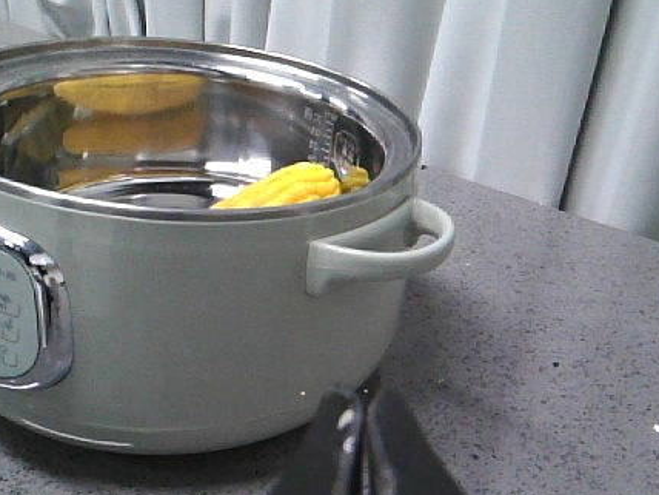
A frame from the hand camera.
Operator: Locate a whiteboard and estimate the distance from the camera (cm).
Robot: I can't tell, because I don't see any whiteboard.
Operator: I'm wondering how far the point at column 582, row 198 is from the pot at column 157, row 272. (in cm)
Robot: 47.1 centimetres
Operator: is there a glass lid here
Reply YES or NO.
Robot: NO
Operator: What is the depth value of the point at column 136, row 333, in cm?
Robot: 29.8 centimetres
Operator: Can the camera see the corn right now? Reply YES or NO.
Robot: YES
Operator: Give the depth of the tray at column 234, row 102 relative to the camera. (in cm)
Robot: This photo doesn't show any tray.
